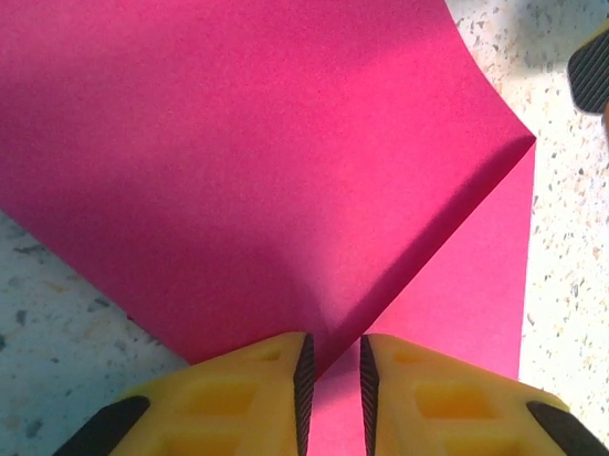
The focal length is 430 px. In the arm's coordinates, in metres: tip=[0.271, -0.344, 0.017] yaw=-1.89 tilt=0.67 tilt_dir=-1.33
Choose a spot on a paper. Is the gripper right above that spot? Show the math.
Paper: at (247, 127)
Going straight down, the gripper lands at: (331, 349)
Offset right in the picture: about -0.018 m
Offset up in the picture: about 0.049 m
Picture right, in the arm's axes = (cos(yaw), sin(yaw)) = (cos(-1.89), sin(-1.89)) = (-0.314, -0.949)
Picture up, in the arm's axes = (-sin(yaw), cos(yaw)) = (0.949, -0.314)
Move = offset right * picture right + offset up * picture up = -0.018 * (-0.314, -0.949) + 0.049 * (0.949, -0.314) = (0.052, 0.002) m
New position = tip + move = (0.271, -0.344) + (0.052, 0.002) = (0.323, -0.342) m
Distance to move = sqrt(0.052^2 + 0.002^2) = 0.052 m
Lined up (within 0.02 m)? 0.052 >= 0.02, so no
